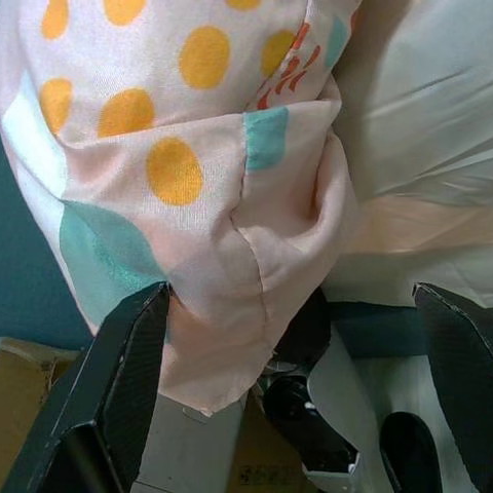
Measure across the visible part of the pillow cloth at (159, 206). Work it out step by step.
True size ≈ 10.4 cm
Edge pixels: (29, 206), (353, 206)
Size in pixels = 353 - 29 = 324 px
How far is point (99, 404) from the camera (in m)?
0.068
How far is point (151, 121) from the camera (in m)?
0.104
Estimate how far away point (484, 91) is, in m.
0.165
